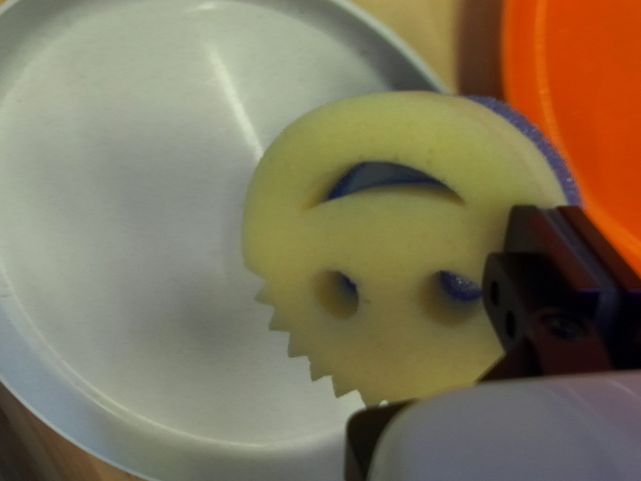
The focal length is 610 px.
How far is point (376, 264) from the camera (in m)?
0.169
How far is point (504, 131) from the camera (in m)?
0.154
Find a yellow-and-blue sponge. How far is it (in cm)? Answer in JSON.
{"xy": [392, 240], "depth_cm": 16.5}
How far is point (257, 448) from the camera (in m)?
0.317
